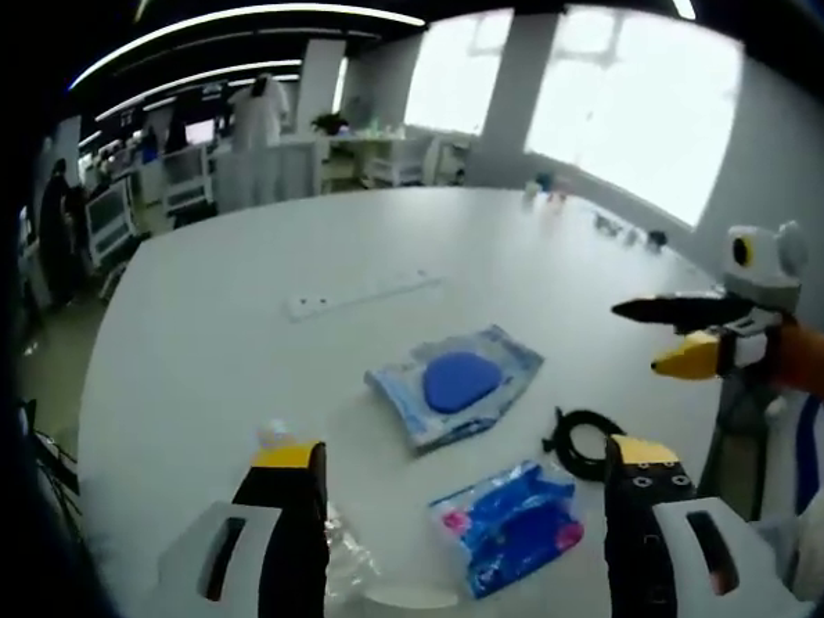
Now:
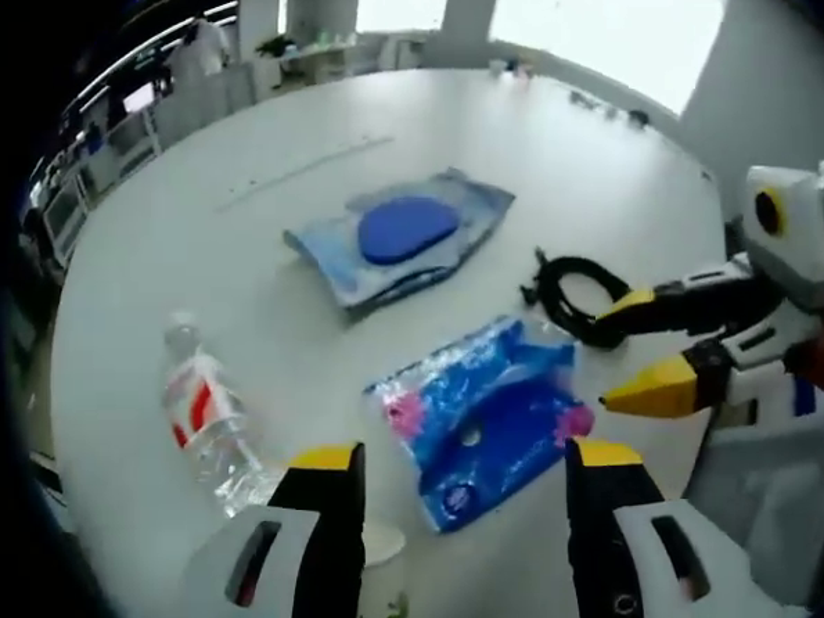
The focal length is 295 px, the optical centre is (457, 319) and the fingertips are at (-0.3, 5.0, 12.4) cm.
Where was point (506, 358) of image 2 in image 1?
[528, 489]
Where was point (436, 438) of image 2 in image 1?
[482, 539]
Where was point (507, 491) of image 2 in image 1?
[521, 574]
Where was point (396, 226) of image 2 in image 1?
[453, 381]
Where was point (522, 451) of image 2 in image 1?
[532, 550]
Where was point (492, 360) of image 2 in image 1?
[519, 490]
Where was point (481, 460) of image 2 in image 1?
[504, 554]
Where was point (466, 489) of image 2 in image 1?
[493, 571]
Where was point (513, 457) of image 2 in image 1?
[525, 554]
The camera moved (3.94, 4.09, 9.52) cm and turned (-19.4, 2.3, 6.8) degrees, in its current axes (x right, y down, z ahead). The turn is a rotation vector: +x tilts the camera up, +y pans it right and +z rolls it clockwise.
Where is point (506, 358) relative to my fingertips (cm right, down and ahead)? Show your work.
Match in image 1: (528, 489)
Lens distortion: too large to triangulate
Estimated depth ~ 20.5 cm
Right of the camera = (x - centre x) * depth / focal length = (506 - 457) * 20.5 / 295 = 3.4 cm
Down from the camera = (y - centre y) * depth / focal length = (358 - 319) * 20.5 / 295 = 2.7 cm
Offset = (right, down, depth) - fingertips = (3.4, 2.7, 20.5) - (-0.3, 5.0, 12.4) = (3.7, -2.3, 8.1) cm
Between the fingers? no
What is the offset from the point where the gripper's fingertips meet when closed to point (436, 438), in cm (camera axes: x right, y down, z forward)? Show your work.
Match in image 1: (482, 539)
Lens distortion: too large to triangulate
Estimated depth ~ 14.7 cm
Right of the camera ~ -1.1 cm
Down from the camera ~ 6.3 cm
Offset = (right, down, depth) - fingertips = (-1.1, 6.3, 14.7) - (-0.3, 5.0, 12.4) = (-0.8, 1.3, 2.3) cm
Between the fingers? no
